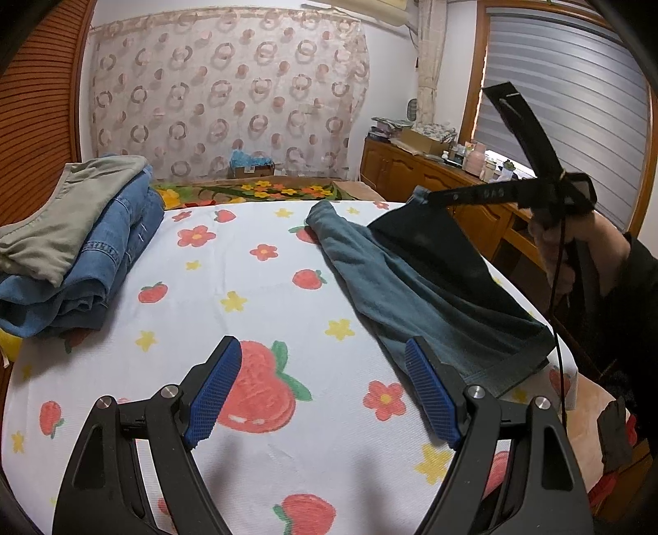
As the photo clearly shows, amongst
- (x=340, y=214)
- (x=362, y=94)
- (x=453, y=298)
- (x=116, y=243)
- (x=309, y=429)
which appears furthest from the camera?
(x=362, y=94)

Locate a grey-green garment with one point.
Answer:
[78,247]

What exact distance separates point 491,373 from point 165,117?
201.8 centimetres

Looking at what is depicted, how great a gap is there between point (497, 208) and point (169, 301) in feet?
4.52

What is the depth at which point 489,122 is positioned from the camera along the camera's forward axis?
49.69 inches

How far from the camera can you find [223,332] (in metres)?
0.19

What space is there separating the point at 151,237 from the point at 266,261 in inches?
6.52

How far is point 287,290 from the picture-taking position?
24.4cm

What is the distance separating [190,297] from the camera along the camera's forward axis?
0.704 ft

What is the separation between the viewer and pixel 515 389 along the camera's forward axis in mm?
171

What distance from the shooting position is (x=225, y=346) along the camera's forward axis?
0.10 m

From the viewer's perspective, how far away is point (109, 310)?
178 mm

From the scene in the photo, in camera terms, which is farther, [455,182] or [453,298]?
[455,182]

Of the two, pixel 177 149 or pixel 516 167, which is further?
pixel 177 149

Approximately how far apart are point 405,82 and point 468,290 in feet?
7.43

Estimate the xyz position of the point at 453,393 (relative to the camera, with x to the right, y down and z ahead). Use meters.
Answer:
(0.044, 0.039, 0.070)

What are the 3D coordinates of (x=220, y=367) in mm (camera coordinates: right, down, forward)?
(-39, 35, 88)

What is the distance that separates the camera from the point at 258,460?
11.9cm
